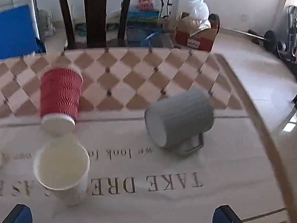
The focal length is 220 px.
Prompt: teleop here, will the grey mug at (178,119) fit between the pads at 8 inches open?
(1) Yes (2) No
Response: 1

Prompt: I'd like to know the distance between the grey mug at (178,119) and the red ribbed cup at (60,98).
(1) 8.2 inches (2) 4.7 inches
Response: 1

Prompt: what is distance of the white paper cup at (62,169) to the camera
(1) 39.8 inches (2) 11.5 inches (3) 21.4 inches (4) 74.0 inches
Response: 2

